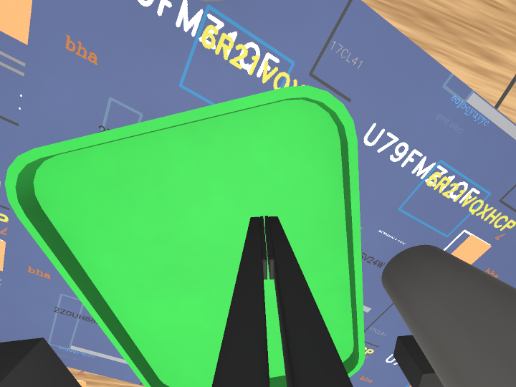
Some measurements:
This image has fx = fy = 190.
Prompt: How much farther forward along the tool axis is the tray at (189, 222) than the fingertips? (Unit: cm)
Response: Something like 0.8 centimetres.

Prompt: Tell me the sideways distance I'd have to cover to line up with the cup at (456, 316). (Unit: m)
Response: I'd say 0.095 metres to the right.

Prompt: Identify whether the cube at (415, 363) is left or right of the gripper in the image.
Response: Right, that's it.

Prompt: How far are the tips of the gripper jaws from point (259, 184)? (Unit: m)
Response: The gap is 0.024 metres.

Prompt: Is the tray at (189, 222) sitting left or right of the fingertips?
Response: Going by the photo, left.

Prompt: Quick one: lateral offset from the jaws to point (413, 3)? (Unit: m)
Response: Just about 0.071 metres to the right.

